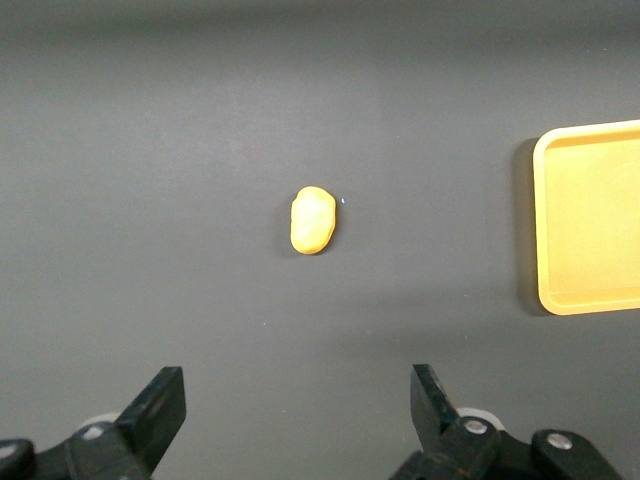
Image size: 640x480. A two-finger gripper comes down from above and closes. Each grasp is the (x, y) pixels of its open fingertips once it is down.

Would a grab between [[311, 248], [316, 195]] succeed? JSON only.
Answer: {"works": false, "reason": "too_narrow"}

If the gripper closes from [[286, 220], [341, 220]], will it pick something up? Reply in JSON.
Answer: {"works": true}

